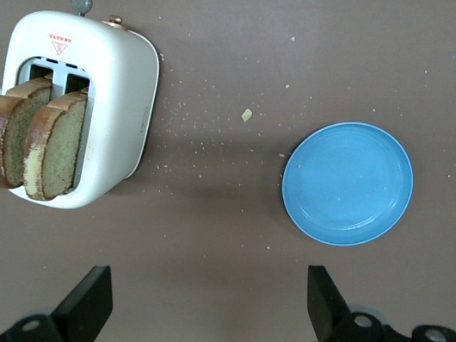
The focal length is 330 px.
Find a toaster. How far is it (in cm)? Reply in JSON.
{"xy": [100, 56], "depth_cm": 35.0}
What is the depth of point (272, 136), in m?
0.520
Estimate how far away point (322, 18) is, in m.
0.481
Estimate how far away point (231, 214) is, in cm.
55.0
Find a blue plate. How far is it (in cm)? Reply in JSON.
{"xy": [348, 175], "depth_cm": 52.1}
